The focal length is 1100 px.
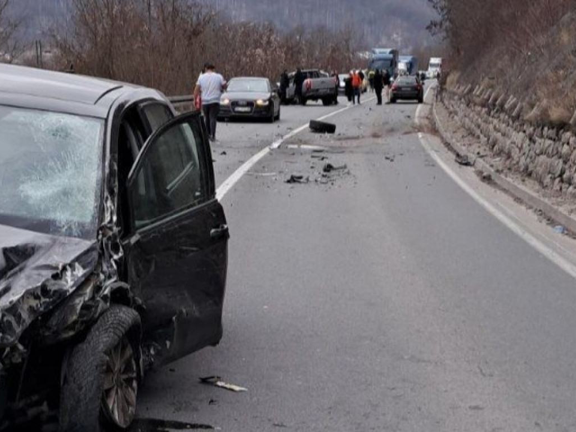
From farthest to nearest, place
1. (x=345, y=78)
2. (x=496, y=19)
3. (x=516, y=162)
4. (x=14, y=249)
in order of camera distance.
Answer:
1. (x=345, y=78)
2. (x=496, y=19)
3. (x=516, y=162)
4. (x=14, y=249)

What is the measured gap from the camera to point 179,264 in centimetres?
589

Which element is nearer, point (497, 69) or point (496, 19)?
point (497, 69)

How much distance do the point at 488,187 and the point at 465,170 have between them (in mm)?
3112

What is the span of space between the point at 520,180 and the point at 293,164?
4.84 meters

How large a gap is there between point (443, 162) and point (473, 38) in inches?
871

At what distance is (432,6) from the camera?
58015 millimetres

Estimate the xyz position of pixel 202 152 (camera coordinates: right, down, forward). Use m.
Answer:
(-0.52, -0.39, 6.66)

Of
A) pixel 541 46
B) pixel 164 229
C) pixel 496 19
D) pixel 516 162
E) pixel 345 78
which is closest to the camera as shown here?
pixel 164 229

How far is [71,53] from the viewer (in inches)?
1442

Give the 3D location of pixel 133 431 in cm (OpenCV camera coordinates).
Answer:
(-75, 105, 538)

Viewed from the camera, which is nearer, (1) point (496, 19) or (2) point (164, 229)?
(2) point (164, 229)

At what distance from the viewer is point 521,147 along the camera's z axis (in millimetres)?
21066

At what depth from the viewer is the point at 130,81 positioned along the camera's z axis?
122 ft

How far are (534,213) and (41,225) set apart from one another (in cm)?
1184

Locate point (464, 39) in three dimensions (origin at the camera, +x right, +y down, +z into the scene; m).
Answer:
(7.67, -7.65, 48.05)

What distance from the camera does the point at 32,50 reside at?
1208 inches

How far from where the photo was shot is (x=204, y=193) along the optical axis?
6565 mm

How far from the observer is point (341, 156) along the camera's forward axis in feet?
80.3

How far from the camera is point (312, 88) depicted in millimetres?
56226

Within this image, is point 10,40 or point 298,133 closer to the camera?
point 10,40

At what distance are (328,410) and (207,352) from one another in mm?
1360

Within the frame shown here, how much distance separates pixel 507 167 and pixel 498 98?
504 centimetres
